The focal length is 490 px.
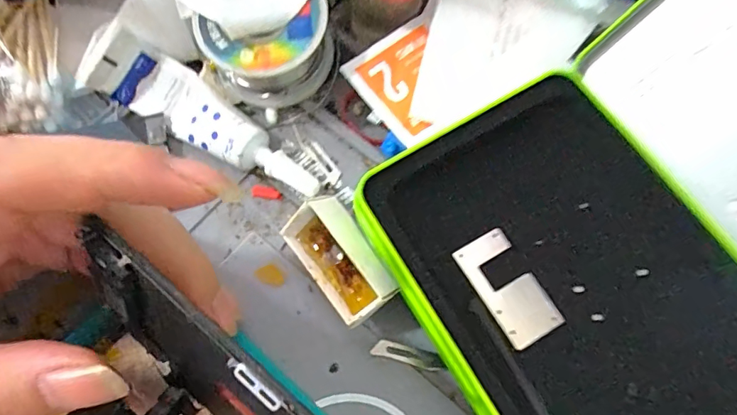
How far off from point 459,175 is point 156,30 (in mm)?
146

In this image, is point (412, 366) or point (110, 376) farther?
point (412, 366)

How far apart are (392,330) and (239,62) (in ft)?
0.40

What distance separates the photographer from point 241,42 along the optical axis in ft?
0.63

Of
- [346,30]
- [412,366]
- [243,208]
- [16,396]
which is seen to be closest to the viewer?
[16,396]

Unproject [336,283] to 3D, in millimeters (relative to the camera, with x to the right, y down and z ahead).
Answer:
(-13, 30, 189)

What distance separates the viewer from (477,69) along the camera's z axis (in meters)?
0.21

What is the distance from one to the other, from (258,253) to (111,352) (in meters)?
0.06

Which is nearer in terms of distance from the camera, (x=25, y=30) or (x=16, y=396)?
(x=16, y=396)

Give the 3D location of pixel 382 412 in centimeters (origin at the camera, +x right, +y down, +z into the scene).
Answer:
(0.5, 7.7, 18.3)

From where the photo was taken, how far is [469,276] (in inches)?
6.79

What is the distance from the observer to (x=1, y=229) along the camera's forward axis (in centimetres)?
11.6

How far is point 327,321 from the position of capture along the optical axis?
0.630ft

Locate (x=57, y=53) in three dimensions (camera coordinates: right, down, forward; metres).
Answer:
(-0.137, -0.068, 0.215)

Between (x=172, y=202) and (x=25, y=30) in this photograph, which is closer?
(x=172, y=202)

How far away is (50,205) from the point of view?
0.378ft

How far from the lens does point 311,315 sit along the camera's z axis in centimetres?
19.4

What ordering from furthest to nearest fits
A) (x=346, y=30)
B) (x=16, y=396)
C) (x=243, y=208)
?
(x=346, y=30), (x=243, y=208), (x=16, y=396)

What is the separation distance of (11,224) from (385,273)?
0.12 m

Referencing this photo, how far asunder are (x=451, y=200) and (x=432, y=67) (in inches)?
2.47

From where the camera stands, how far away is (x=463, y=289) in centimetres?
17.1

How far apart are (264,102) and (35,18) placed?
105 millimetres

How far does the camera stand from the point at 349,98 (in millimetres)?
226
